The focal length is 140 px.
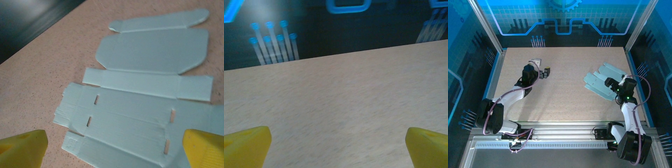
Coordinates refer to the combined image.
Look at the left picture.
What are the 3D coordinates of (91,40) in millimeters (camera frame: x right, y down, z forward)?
(-57, -121, 366)

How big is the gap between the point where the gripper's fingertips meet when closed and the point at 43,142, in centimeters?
4.8

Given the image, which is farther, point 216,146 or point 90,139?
point 90,139

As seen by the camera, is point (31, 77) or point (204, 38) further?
point (31, 77)

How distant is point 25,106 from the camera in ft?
1.262

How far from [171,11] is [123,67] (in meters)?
0.154

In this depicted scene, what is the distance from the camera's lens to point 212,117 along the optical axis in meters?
0.186

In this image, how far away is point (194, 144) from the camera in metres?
0.082

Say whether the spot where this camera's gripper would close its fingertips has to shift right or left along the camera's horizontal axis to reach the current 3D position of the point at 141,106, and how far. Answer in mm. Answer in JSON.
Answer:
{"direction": "right", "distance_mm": 49}

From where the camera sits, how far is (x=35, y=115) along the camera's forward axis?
351 mm

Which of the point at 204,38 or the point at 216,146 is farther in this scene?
the point at 204,38

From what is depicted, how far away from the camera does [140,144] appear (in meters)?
0.213

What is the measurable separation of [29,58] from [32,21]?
0.131 m

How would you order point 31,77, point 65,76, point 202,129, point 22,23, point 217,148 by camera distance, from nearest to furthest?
point 217,148 < point 202,129 < point 65,76 < point 31,77 < point 22,23

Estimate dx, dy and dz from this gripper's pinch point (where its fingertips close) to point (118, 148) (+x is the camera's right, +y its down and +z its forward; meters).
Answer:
(0.008, 0.070, 0.133)

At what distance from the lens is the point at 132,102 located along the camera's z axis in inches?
9.70

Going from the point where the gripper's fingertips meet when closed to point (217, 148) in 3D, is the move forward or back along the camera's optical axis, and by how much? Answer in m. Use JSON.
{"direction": "back", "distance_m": 0.028}

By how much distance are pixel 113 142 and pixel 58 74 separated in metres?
0.243

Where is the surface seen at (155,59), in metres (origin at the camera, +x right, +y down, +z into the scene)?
(0.081, -0.049, 0.258)

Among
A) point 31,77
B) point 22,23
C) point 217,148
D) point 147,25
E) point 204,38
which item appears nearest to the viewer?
point 217,148

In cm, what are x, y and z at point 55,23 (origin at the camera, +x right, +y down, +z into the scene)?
(-20.9, -22.7, 49.7)

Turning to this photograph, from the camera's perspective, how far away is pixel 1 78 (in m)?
0.525

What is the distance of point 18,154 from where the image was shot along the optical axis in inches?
2.69

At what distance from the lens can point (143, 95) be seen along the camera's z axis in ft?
0.796

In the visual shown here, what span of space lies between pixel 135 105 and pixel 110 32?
0.670 feet

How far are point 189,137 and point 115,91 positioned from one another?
0.190 metres

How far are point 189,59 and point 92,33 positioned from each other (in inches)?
9.95
